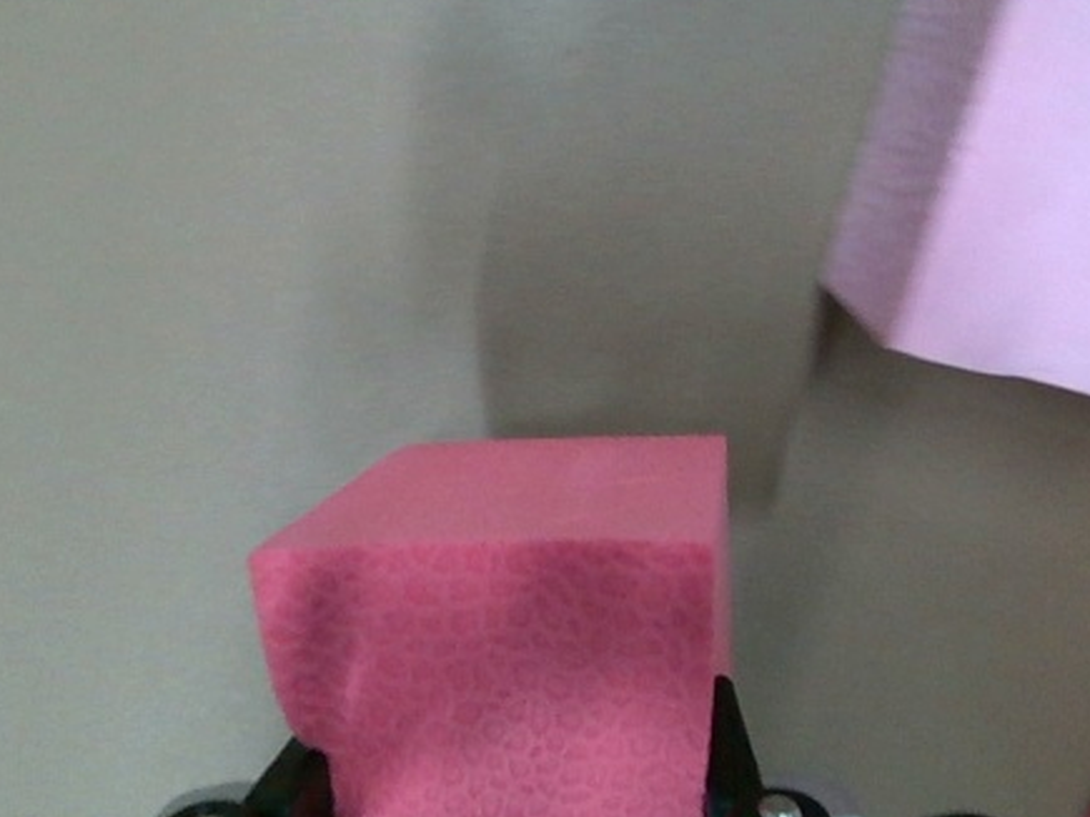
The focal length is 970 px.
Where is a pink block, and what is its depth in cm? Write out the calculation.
Pixel: (494, 620)
Edge pixels: (279, 701), (710, 701)
Size in the image = 710 - 279 = 431 px
Real size ~ 5.6 cm
Depth = focal length * real size / size in the image = 970 * 5.6 / 431 = 12.6 cm
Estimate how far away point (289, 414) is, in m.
0.22
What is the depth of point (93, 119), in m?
0.20
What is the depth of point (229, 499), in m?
0.23
